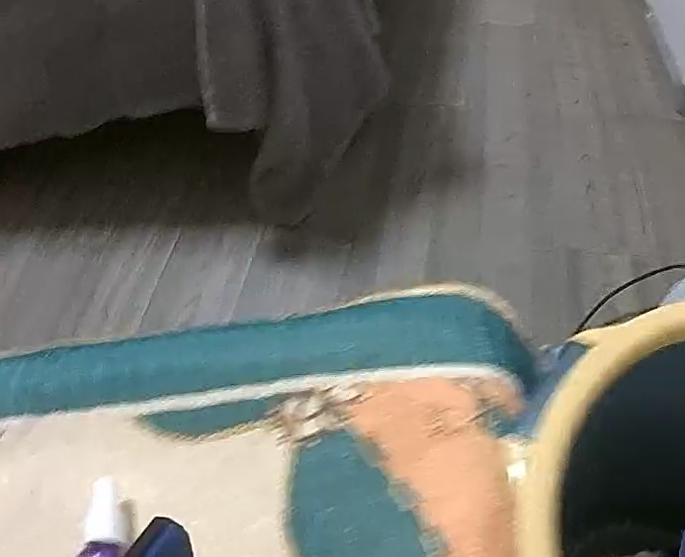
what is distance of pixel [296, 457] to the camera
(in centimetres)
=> 30
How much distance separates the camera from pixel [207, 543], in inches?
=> 11
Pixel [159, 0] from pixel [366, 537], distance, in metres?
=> 0.61
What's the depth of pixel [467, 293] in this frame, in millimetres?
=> 364
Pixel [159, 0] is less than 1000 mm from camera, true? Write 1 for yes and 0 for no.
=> 1
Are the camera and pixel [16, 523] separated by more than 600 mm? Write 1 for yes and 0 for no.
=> 0
